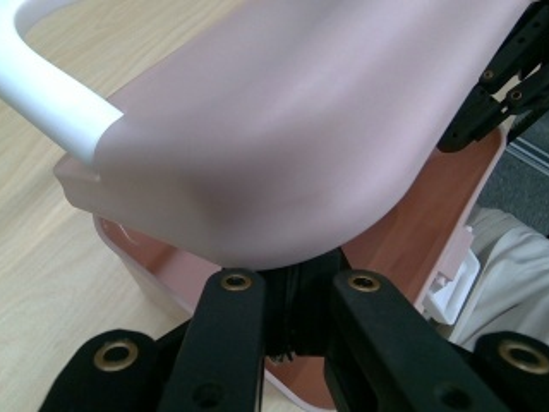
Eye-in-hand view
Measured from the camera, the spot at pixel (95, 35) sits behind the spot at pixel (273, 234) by 307 mm.
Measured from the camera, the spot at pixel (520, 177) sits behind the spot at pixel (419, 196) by 883 mm.
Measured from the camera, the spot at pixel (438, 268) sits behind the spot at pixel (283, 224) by 114 mm.
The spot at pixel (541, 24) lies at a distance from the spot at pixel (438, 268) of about 151 mm.
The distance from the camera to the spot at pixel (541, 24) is 220 mm.
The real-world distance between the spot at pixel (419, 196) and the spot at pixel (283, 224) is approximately 273 mm.
